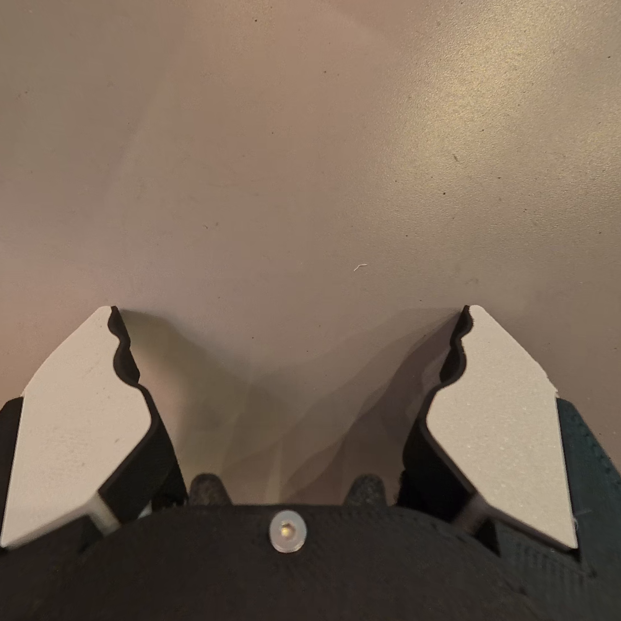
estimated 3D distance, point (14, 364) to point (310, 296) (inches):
5.1
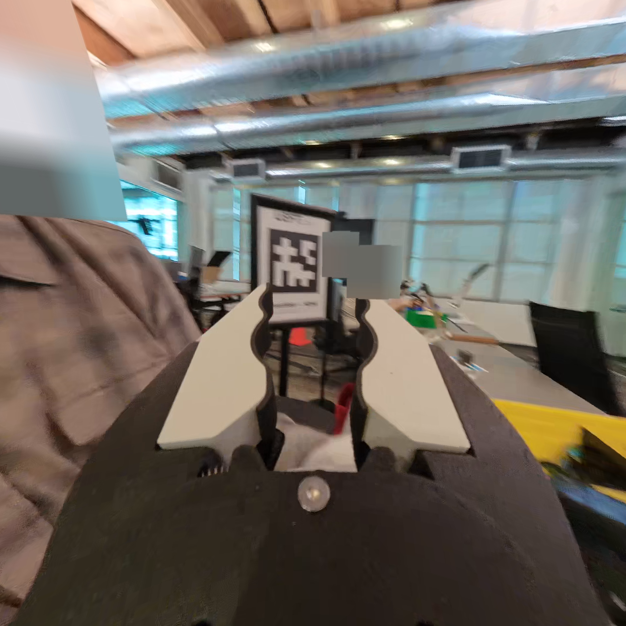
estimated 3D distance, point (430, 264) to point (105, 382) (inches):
212.4
